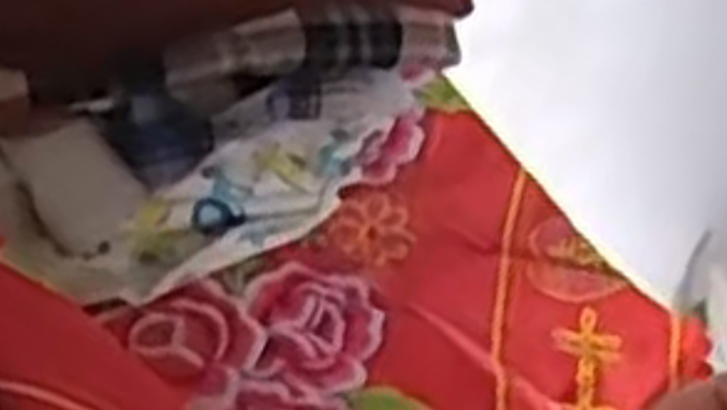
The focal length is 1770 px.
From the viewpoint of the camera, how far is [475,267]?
880 mm

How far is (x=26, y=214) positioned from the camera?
0.79m

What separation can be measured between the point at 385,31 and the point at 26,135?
0.595 ft

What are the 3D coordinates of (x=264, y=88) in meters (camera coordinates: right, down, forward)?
(-0.046, -0.054, 0.823)

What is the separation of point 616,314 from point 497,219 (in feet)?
0.29

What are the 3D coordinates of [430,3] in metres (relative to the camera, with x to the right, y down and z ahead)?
(0.034, -0.101, 0.892)

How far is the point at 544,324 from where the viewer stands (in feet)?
2.83

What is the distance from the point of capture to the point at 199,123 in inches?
31.39

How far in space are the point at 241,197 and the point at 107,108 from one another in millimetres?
107

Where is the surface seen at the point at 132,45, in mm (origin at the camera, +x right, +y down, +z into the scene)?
(-101, -69, 770)

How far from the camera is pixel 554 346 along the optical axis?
0.85m

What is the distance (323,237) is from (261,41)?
5.11 inches

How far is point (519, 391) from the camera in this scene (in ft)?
2.65

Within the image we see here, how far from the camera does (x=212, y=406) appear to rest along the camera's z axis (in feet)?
2.59

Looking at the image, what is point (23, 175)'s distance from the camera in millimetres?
784

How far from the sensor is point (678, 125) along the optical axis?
1.56m
